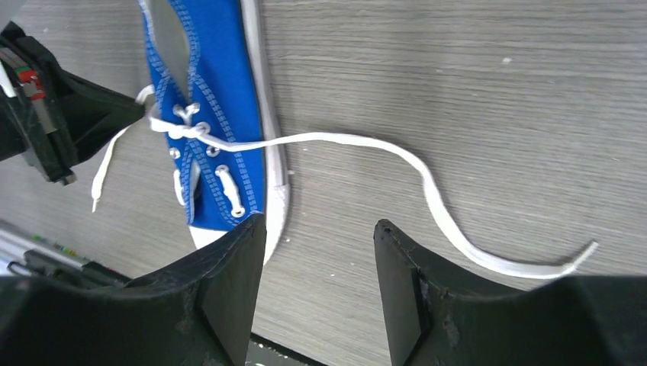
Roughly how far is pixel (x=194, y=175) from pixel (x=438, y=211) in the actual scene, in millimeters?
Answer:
Around 178 mm.
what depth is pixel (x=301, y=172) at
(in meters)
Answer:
Somewhere near 0.268 m.
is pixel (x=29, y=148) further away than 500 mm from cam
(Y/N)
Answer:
N
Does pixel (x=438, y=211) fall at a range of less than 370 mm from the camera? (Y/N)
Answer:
Y
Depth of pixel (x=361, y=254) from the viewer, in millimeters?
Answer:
About 268 mm from the camera.
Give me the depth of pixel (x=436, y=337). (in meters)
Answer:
Maybe 0.065 m.
